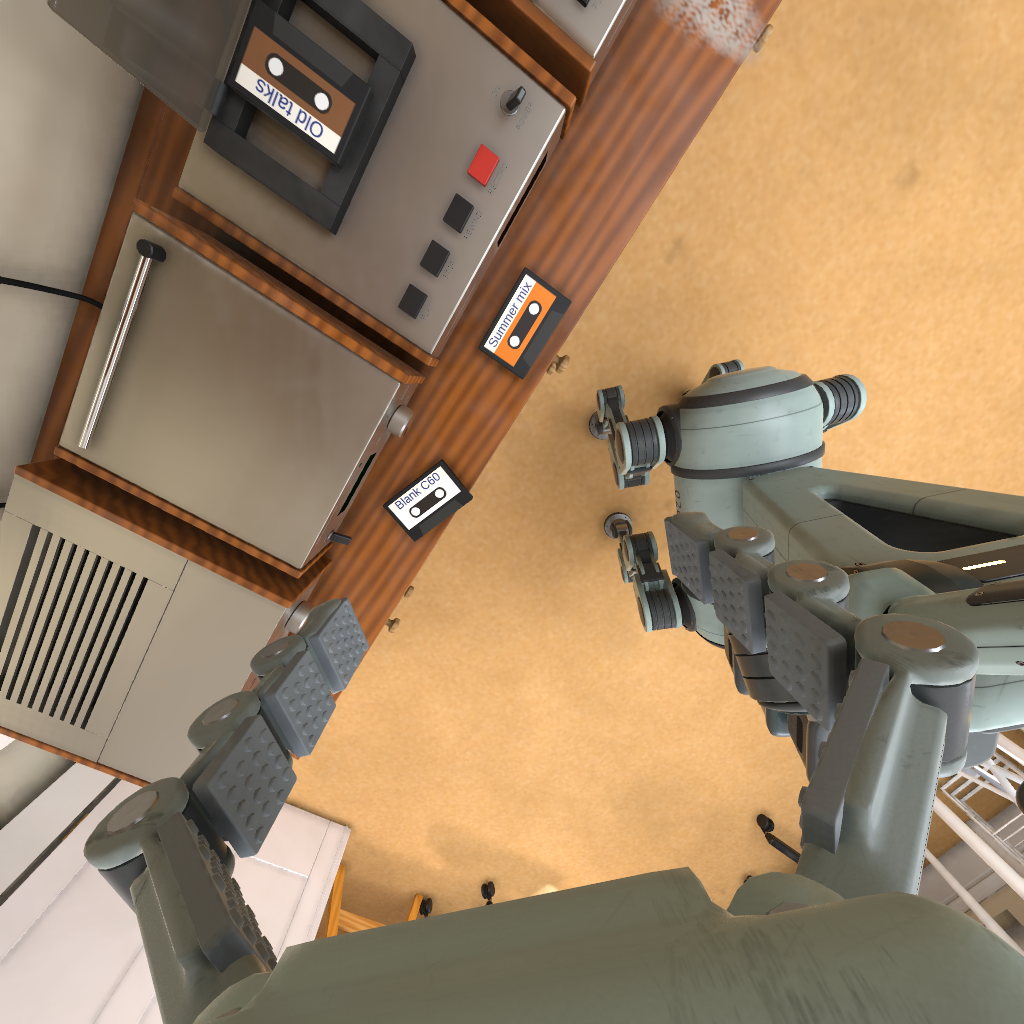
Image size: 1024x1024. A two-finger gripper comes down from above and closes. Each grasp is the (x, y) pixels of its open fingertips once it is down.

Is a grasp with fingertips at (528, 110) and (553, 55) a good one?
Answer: No

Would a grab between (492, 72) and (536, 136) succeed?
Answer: Yes

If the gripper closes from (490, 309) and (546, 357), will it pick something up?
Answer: Yes

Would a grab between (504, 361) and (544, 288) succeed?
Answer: No

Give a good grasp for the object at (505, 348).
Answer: [[491, 302], [555, 348]]

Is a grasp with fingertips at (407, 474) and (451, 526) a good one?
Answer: Yes

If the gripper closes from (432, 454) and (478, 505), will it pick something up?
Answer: No

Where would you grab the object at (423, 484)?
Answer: [[405, 475], [449, 526]]

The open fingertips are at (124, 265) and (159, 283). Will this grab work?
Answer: No

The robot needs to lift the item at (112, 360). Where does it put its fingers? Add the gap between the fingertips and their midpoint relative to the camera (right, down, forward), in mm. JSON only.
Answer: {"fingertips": [[105, 343], [139, 362]], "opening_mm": 31, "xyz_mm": [-364, -149, 375]}

